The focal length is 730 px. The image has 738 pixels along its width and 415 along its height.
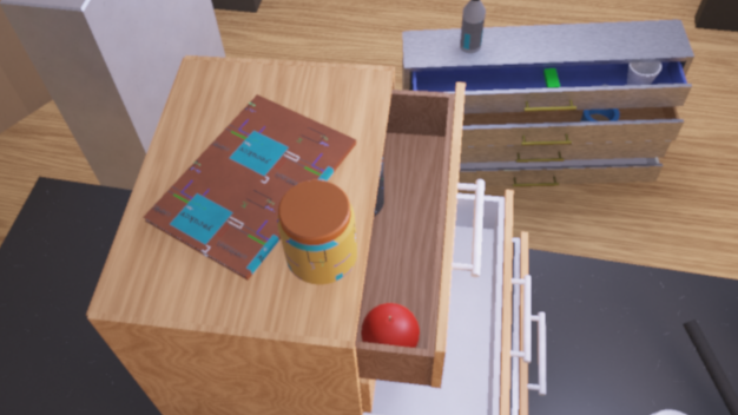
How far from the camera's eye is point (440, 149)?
1092 mm

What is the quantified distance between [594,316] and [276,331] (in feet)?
2.420

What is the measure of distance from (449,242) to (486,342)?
1.168 feet

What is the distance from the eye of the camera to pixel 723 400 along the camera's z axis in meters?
1.207

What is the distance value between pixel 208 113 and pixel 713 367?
2.936ft

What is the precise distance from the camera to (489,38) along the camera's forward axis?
223.7 centimetres

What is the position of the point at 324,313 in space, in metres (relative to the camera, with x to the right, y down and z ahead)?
(-0.049, 0.118, 0.815)

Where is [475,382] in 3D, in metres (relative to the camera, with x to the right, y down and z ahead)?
(0.163, 0.269, 1.136)

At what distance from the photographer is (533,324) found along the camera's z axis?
1331 mm

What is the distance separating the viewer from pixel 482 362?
1.154 metres

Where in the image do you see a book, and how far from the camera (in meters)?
[248,184], 0.909 meters

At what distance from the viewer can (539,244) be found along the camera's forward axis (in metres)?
2.439

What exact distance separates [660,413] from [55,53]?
1292 mm

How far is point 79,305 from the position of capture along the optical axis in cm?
137.7

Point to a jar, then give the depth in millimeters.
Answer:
(317, 231), 759 millimeters

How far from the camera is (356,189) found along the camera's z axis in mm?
911
